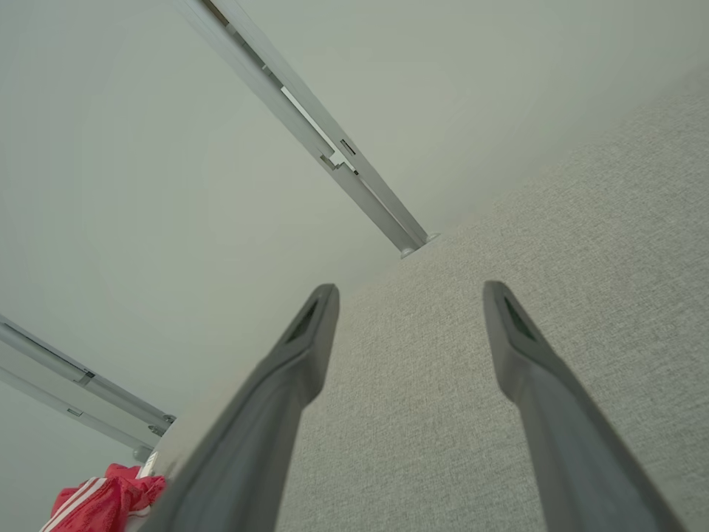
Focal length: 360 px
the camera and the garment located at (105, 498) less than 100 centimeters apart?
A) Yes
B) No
A) Yes

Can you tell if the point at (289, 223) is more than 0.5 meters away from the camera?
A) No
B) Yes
B) Yes

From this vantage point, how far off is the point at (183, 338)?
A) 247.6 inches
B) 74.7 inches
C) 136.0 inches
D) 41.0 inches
D) 41.0 inches

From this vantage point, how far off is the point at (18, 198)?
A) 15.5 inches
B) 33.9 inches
B) 33.9 inches

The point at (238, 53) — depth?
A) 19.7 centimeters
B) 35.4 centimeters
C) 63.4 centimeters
C) 63.4 centimeters

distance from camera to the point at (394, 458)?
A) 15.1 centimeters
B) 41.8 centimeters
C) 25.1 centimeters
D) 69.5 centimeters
C) 25.1 centimeters

